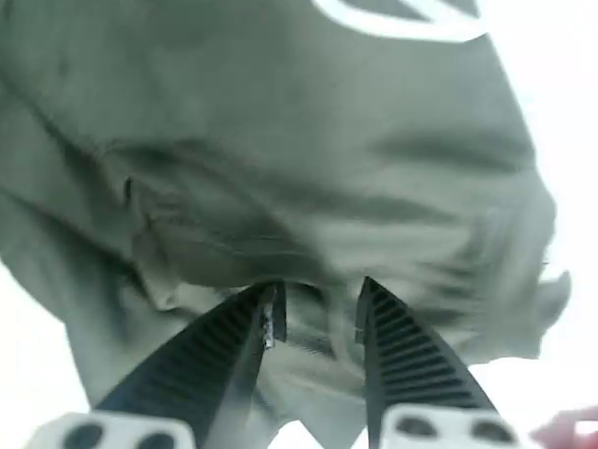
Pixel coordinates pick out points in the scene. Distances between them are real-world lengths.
The direct distance between the spot at (405,56) and the spot at (191,371) works out to 4.5 in.
In terms of distance to the camera, between the spot at (83,310) and the spot at (203,383) the larger belongs to the spot at (83,310).
The spot at (405,56) is at a depth of 5.7 in.
Looking at the spot at (191,371) and the spot at (453,251), the camera sits closer to the spot at (191,371).
